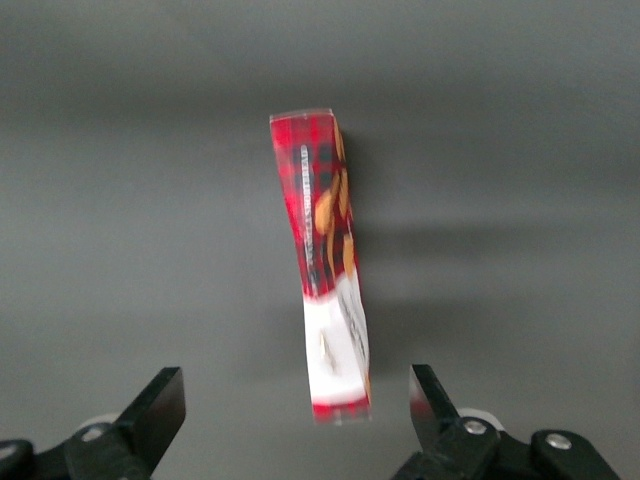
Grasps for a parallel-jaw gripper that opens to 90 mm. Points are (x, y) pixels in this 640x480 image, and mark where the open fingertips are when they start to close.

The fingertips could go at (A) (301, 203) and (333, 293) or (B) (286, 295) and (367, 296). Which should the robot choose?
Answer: B

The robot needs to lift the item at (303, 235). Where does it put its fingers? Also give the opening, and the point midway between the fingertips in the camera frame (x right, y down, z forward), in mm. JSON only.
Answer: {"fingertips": [[275, 290], [367, 264]], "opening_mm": 69, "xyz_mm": [-1, 23, 278]}

